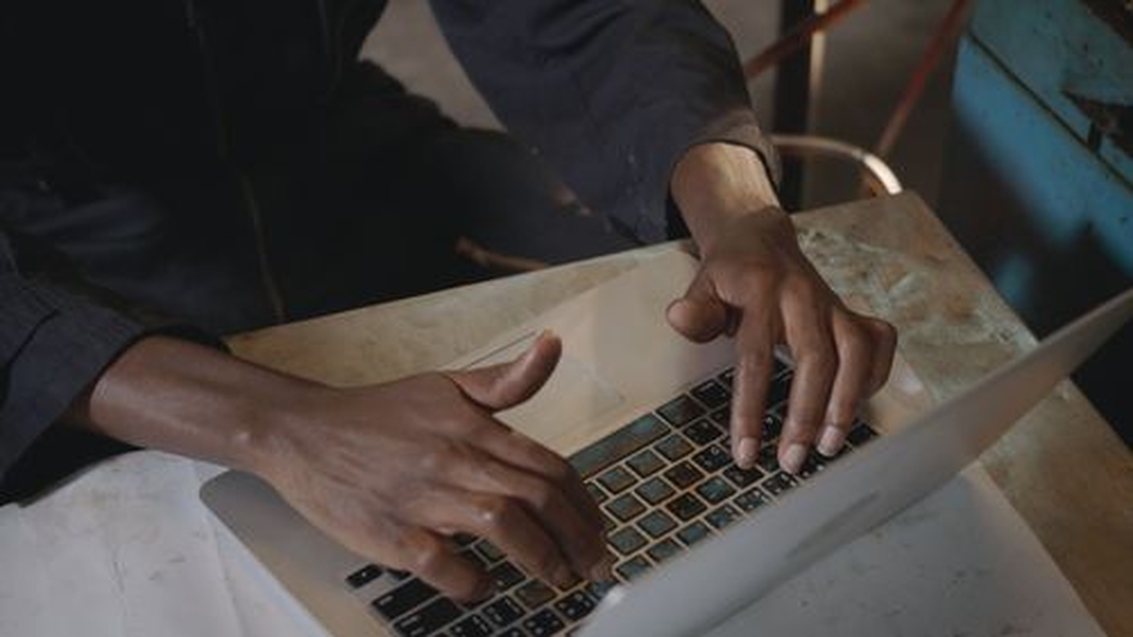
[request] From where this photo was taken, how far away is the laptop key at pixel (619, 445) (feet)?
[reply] 6.2
